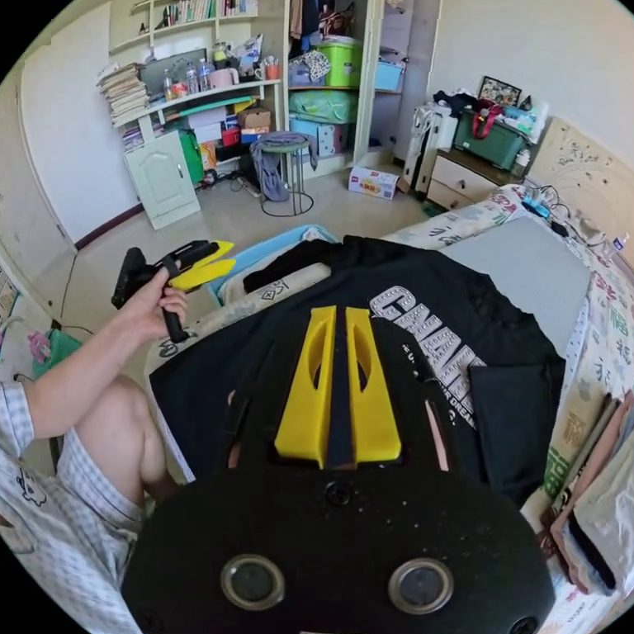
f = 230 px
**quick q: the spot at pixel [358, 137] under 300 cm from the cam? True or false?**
True.

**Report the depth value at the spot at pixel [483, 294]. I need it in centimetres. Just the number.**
47

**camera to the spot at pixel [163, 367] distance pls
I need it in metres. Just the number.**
0.38

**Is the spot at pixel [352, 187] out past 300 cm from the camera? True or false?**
False.

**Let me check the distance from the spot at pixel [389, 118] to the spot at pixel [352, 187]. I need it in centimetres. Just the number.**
110

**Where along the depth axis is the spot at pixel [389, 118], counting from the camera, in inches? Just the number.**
72

